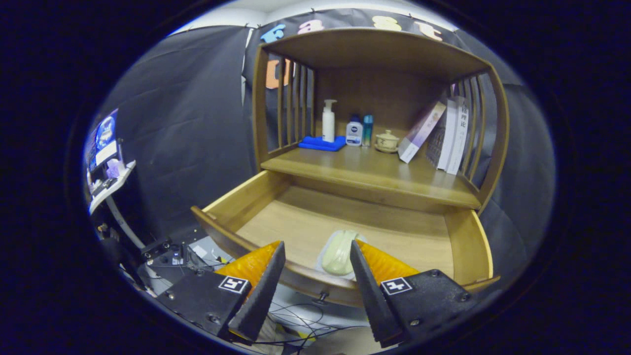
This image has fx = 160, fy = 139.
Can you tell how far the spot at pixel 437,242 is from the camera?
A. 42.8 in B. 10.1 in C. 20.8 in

B.

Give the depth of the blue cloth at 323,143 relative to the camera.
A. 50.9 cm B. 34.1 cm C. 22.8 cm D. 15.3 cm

A.

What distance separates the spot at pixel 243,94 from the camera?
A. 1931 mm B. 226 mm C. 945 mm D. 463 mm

C.

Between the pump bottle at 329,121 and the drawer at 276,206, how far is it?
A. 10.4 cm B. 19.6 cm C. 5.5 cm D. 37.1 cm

D.

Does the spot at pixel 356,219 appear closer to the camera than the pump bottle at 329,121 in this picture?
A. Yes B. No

A.

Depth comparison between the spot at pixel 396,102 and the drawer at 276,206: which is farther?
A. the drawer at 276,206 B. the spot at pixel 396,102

B.

